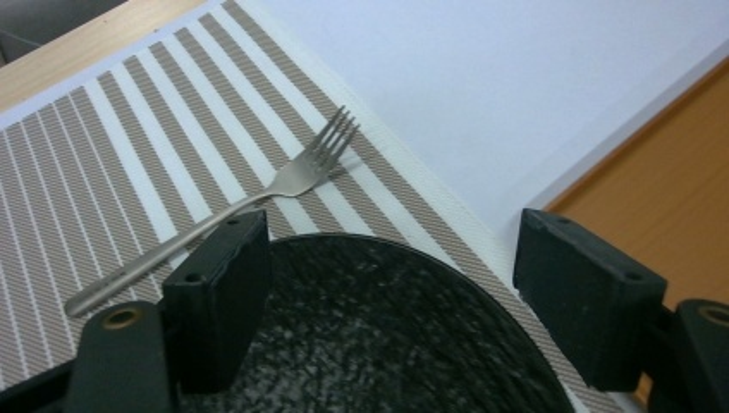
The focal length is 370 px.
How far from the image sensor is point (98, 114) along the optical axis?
0.28m

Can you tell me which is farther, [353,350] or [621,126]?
[621,126]

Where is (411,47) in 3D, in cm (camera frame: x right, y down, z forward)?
(3.4, -11.4, 26.6)

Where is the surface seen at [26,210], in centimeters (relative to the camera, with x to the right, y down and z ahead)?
(-22.5, 0.3, 24.6)

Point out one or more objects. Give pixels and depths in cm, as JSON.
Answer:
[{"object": "fork", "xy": [296, 178], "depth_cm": 23.0}]

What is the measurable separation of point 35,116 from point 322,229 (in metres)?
0.26

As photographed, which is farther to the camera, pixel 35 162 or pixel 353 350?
pixel 35 162

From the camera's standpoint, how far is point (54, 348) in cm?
20.4

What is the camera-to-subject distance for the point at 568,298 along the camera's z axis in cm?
7.8

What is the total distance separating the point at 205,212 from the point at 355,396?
0.457 feet

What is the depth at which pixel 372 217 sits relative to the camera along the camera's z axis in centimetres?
21.3

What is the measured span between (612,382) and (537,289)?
0.080ft

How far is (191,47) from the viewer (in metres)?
0.30

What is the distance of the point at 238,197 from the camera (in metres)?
0.23

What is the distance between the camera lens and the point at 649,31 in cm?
24.4

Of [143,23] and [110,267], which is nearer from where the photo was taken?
[110,267]

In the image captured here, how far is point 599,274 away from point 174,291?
0.254 ft

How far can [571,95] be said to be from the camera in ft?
0.76
